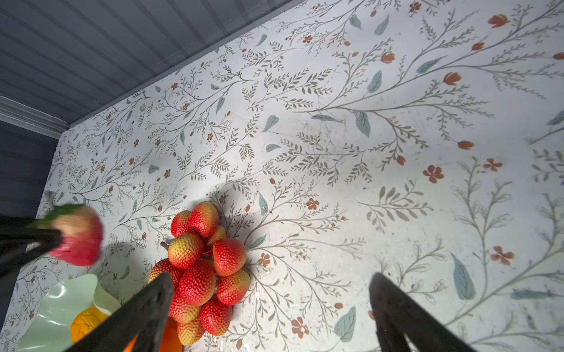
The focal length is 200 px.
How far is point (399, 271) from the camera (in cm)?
19.3
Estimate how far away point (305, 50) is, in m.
0.313
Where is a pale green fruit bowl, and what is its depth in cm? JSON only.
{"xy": [79, 294], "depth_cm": 32.7}
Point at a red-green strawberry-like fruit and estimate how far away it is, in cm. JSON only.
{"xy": [230, 252], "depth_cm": 22.0}
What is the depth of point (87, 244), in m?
0.200
